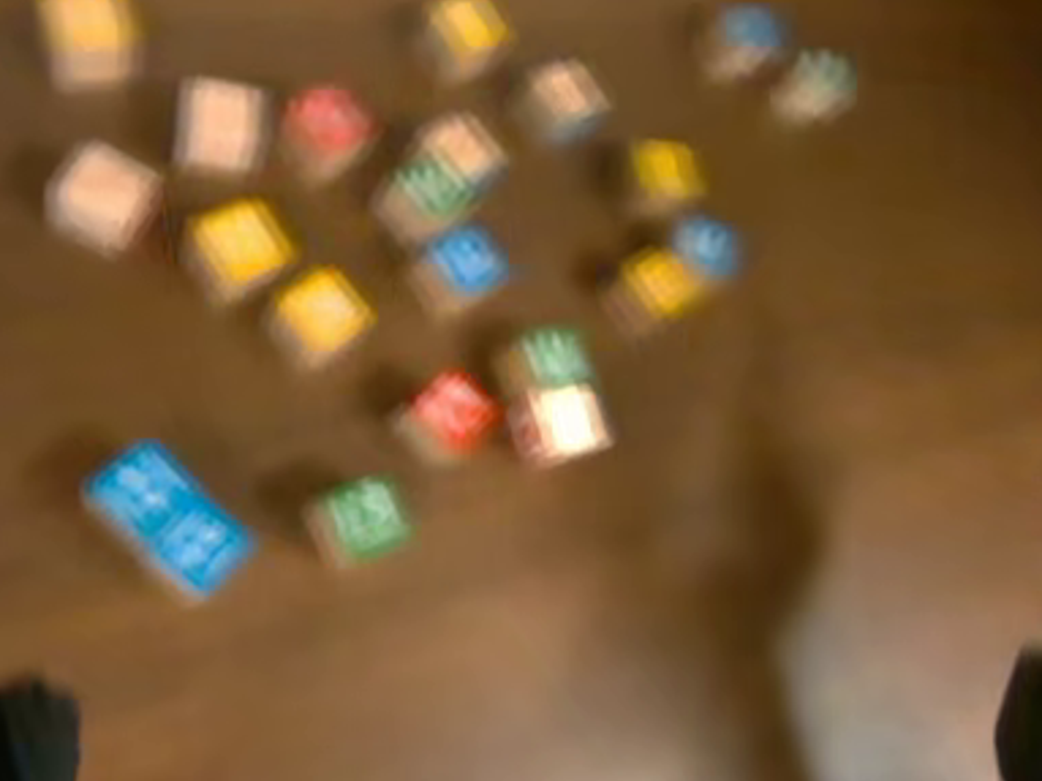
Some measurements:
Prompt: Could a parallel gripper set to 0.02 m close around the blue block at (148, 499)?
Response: nope

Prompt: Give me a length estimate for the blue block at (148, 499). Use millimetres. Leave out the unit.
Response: 65

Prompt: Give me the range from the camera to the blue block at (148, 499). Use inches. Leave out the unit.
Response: 14.0

